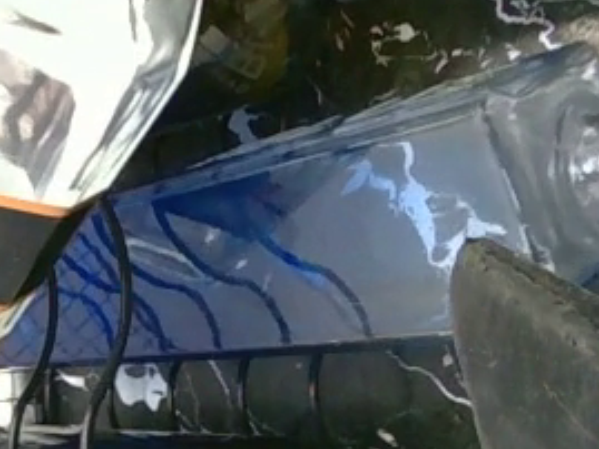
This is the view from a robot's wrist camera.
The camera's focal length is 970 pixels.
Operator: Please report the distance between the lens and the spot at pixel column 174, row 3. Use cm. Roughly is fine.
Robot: 18 cm.
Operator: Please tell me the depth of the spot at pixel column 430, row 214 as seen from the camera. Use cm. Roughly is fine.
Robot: 24 cm.
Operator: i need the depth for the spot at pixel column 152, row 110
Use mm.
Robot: 185 mm.
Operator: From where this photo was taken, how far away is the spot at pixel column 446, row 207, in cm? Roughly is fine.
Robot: 23 cm.
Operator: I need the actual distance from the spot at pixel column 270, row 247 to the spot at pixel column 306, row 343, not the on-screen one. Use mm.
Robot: 28 mm.
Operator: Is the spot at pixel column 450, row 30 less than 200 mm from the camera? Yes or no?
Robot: No.
